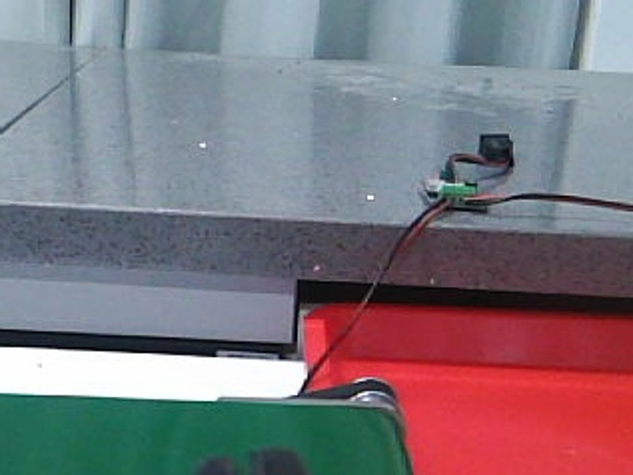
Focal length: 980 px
Is the point at [226, 50] farther from the camera than the point at [304, 232]? (yes/no) yes
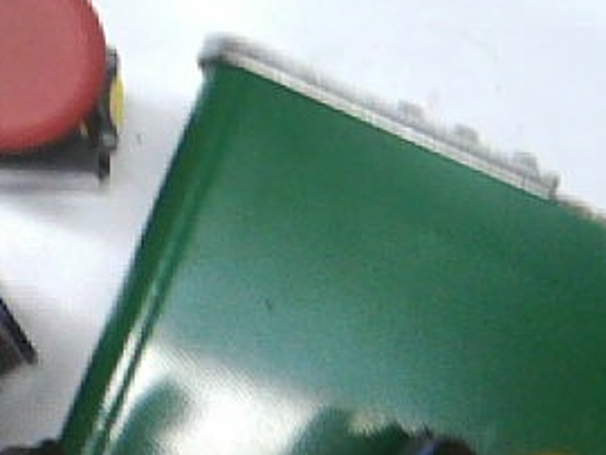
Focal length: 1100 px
Is the point at [86, 231] farther from the camera than the point at [149, 411]? (yes/no) yes
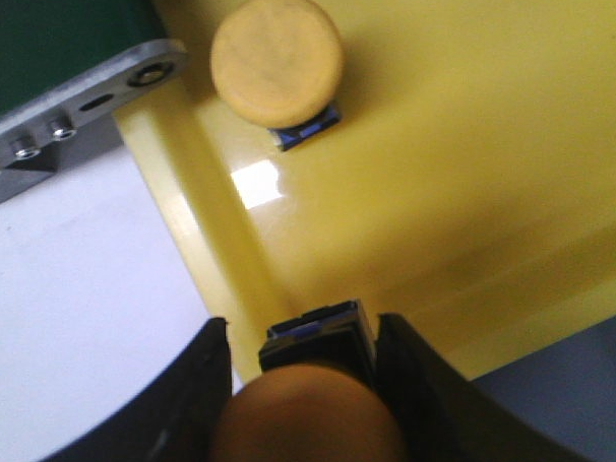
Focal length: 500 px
Is the point at [493, 444] farther from the camera than the point at [577, 253]? (yes/no) no
